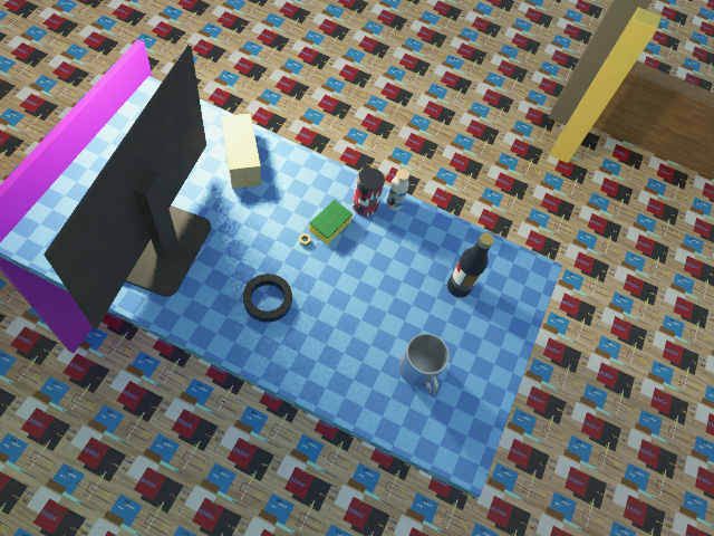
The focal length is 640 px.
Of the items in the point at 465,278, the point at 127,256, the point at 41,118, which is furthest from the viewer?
the point at 41,118

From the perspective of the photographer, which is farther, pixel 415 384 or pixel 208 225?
pixel 208 225

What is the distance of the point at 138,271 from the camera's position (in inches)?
56.99

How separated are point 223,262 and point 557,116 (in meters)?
1.76

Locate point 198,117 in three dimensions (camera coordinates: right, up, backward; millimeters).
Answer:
(-354, 334, -1420)

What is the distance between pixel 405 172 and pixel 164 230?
22.32 inches

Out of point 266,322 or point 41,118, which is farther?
point 41,118

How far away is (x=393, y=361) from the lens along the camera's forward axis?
1.43 m

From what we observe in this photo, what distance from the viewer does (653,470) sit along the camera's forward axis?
2062 mm

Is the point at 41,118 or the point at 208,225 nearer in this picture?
the point at 208,225

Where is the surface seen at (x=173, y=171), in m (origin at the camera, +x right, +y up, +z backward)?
(-0.400, 0.211, -1.392)

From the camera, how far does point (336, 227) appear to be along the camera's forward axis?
1.53m

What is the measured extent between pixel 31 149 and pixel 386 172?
1.32 meters

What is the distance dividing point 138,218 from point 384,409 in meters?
0.65

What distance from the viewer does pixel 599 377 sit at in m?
2.19

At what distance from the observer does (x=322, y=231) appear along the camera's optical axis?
151.8 cm

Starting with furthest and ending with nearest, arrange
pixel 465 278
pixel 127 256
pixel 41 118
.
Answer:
pixel 41 118 > pixel 465 278 > pixel 127 256

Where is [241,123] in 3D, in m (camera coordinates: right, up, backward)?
(-0.286, 0.358, -1.582)

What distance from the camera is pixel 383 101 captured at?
265.0 cm

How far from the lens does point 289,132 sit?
2.52m

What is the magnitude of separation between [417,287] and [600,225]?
1274 millimetres

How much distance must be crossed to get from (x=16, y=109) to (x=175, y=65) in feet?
5.06

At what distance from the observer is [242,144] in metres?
1.55
